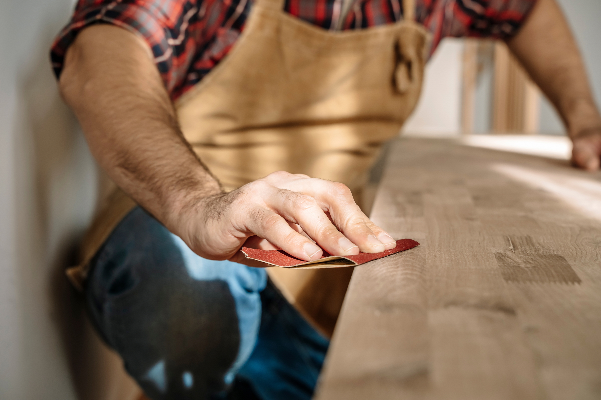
Query: Looking at this photo, is the spot at (x=1, y=159) farther from the camera than the red sandpaper?
Result: yes
Query: Looking at this photo, is the spot at (x=16, y=222) farther from the camera than the spot at (x=354, y=329)?
Result: yes
Query: Find the depth of the spot at (x=579, y=309). Measure in meters. A rough figure will do.
Result: 0.40 m
